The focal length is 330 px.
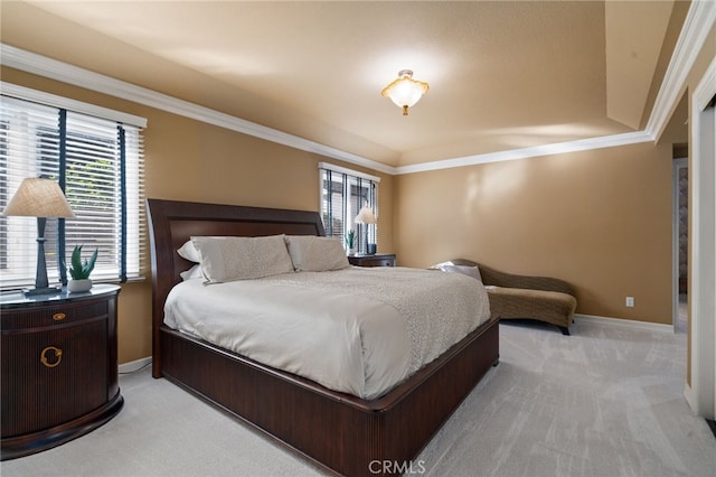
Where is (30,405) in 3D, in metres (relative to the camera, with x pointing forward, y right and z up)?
(1.84, -1.81, -0.93)

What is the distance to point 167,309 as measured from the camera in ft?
8.86

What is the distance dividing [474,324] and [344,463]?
151 centimetres

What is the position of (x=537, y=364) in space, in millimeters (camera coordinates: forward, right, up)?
(3061, 1652, -1158)

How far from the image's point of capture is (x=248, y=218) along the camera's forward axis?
362 centimetres

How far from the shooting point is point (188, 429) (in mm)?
2027

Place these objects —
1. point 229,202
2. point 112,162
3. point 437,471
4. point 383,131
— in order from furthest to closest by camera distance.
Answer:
point 383,131, point 229,202, point 112,162, point 437,471

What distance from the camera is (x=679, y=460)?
173 cm

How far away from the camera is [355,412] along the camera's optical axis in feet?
4.94

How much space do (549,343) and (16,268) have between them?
189 inches

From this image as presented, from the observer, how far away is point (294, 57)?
2.64 meters

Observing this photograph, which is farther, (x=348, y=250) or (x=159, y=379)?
(x=348, y=250)

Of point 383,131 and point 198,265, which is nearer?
point 198,265

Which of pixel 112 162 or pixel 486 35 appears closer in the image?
pixel 486 35

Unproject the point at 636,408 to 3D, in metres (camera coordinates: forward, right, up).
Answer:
(2.26, 1.89, -1.15)

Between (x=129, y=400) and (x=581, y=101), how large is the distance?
4773 mm

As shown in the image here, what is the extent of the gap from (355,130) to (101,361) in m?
3.58

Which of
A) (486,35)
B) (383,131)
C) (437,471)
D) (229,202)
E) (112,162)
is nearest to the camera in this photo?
(437,471)

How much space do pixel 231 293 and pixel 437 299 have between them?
1375mm

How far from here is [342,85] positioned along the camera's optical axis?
314 centimetres

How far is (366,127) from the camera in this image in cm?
432

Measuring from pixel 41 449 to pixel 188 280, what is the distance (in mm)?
1291

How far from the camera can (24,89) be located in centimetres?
232
